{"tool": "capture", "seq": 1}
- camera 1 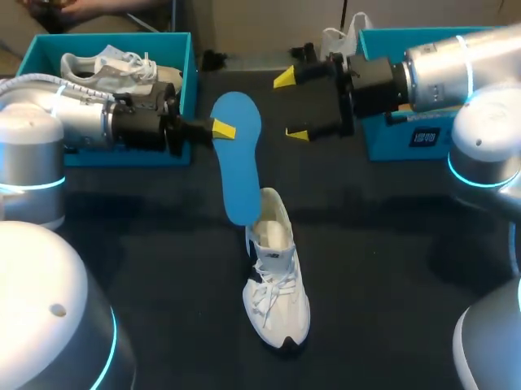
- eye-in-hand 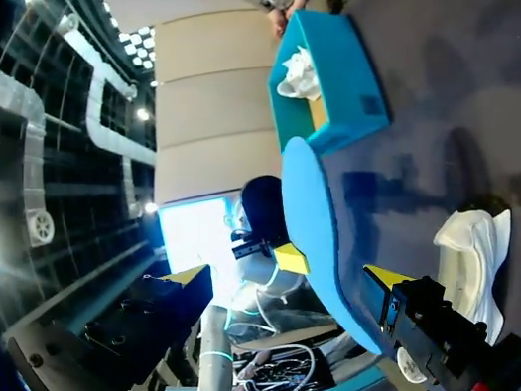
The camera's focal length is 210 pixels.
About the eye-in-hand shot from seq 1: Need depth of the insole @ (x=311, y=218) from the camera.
16.6 centimeters.
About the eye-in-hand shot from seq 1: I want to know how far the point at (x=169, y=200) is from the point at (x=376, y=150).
184.7 centimeters.
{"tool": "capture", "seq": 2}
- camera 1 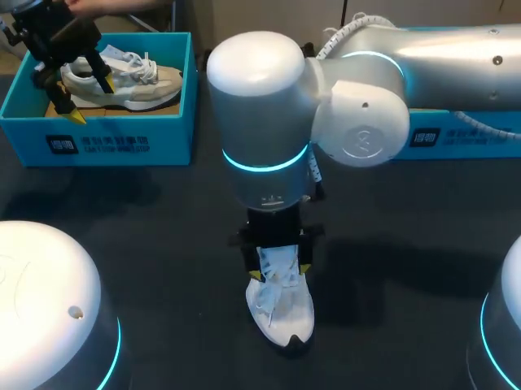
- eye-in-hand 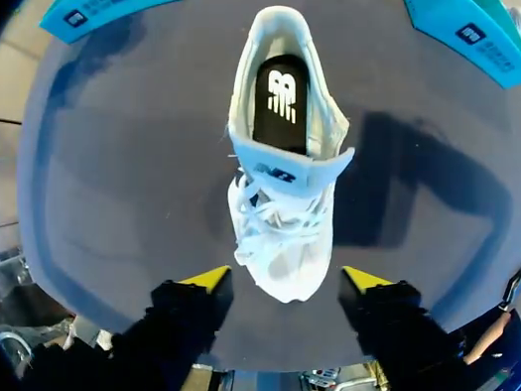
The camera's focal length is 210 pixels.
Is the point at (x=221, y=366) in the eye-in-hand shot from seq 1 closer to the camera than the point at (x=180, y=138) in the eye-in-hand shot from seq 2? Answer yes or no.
No.
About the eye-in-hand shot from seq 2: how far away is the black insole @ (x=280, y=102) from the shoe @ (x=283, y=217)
11.7 centimeters.
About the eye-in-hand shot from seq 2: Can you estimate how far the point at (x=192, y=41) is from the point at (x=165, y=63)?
5.1 centimeters.
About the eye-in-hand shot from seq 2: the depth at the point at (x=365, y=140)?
23.5 centimeters.
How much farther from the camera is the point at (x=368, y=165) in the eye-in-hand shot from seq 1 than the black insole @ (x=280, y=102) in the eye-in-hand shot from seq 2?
24.4 centimeters.
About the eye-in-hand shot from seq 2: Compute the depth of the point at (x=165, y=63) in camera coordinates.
23.6 centimeters.
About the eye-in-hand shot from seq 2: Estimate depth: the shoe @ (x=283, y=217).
15.9 centimeters.
